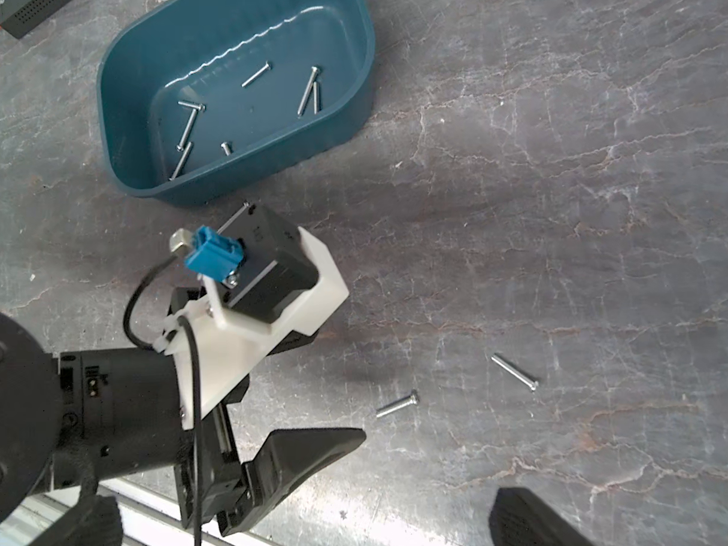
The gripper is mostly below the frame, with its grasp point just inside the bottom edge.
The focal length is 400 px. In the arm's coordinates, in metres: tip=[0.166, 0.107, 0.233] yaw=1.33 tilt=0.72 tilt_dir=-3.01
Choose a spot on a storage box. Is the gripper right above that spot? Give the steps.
Storage box: pixel (275, 167)
Going straight down, the gripper lands at: (395, 429)
Offset right in the picture: about -0.095 m
Offset up in the picture: about 0.204 m
Picture right, in the arm's axes = (cos(yaw), sin(yaw)) = (cos(1.33), sin(1.33)) = (0.238, 0.971)
Picture up, in the arm's axes = (-sin(yaw), cos(yaw)) = (-0.971, 0.238)
Move = offset right * picture right + offset up * picture up = -0.095 * (0.238, 0.971) + 0.204 * (-0.971, 0.238) = (-0.221, -0.044) m
Target = tip + move = (0.166, 0.107) + (-0.221, -0.044) = (-0.055, 0.063) m
Length of the move = sqrt((-0.221)^2 + (-0.044)^2) = 0.225 m
Lined up (within 0.02 m)? 0.225 >= 0.02, so no
